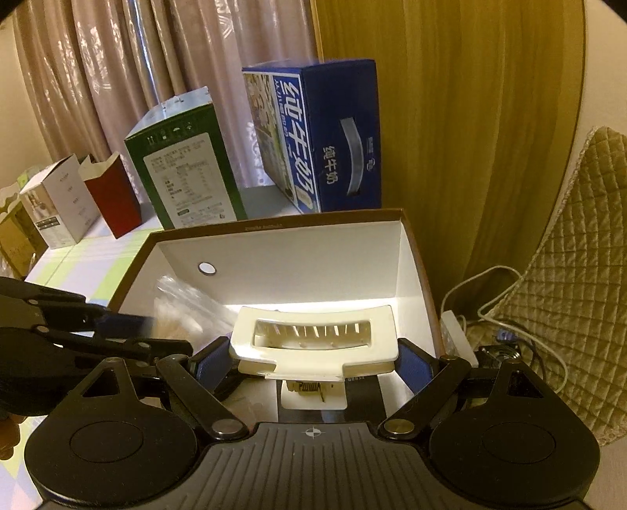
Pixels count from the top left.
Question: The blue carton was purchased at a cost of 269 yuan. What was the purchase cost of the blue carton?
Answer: The blue carton cost 269 yuan.

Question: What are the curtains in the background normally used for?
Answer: Covering a window

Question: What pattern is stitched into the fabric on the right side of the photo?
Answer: A quilted diamond pattern

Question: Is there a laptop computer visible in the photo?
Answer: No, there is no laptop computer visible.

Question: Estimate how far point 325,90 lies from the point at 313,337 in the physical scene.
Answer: ~9.6 inches

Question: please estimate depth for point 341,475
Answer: ~1.7 inches

